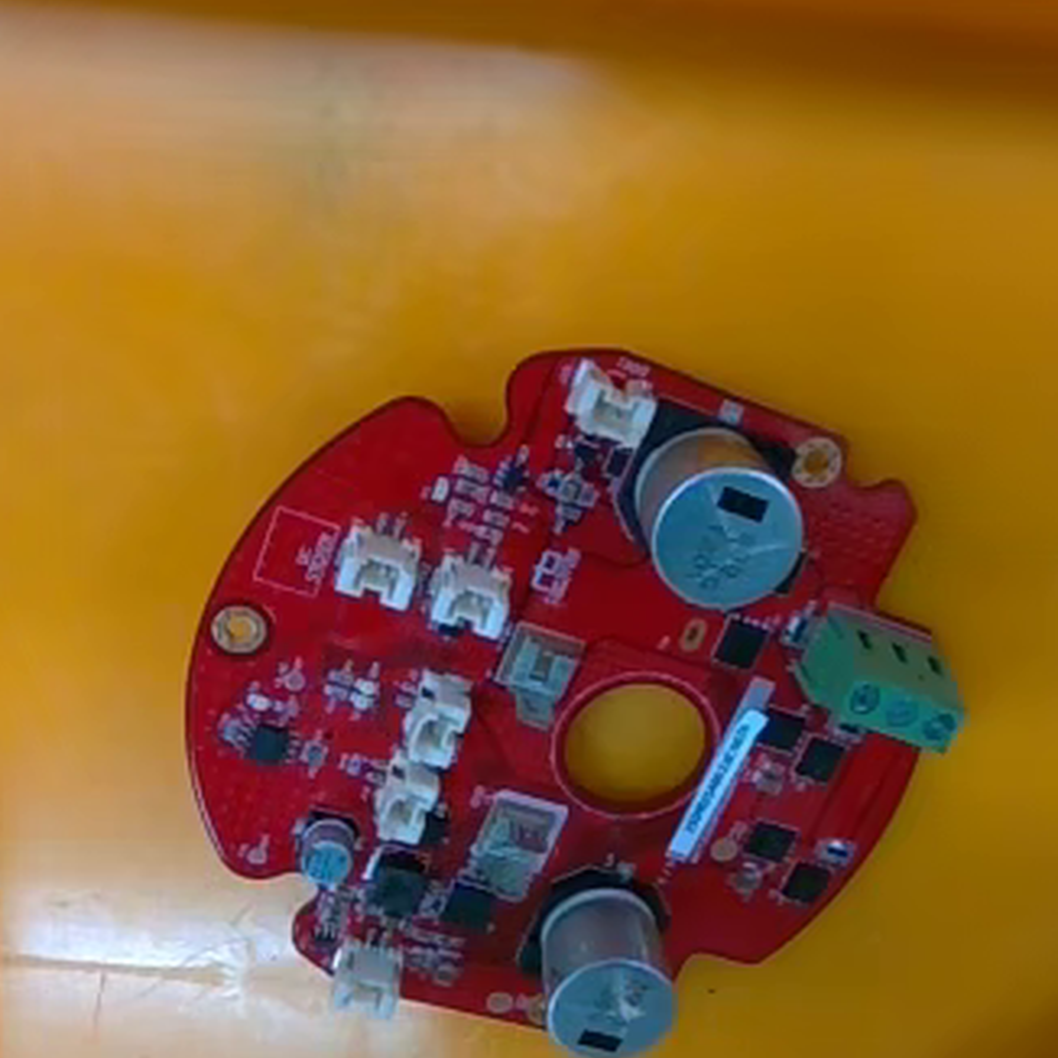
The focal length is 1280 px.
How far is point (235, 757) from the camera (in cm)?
15.4
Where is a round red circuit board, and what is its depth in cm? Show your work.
Location: (576, 709)
Edge pixels: (292, 917), (845, 449)
Apparent size = sqrt((845 - 292)^2 + (917 - 449)^2) = 724 px
True size ≈ 9.2 cm
Distance from the camera = focal length * true size / apparent size = 1280 * 9.2 / 724 = 16.3 cm
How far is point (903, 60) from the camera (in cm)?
14.1
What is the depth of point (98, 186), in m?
0.14
